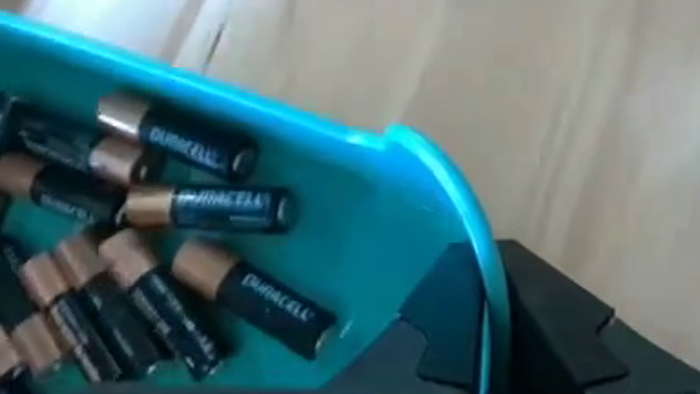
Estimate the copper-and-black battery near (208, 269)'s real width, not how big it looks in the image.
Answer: 1.3 centimetres
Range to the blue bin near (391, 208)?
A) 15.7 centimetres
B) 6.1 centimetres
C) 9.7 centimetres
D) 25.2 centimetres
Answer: A)
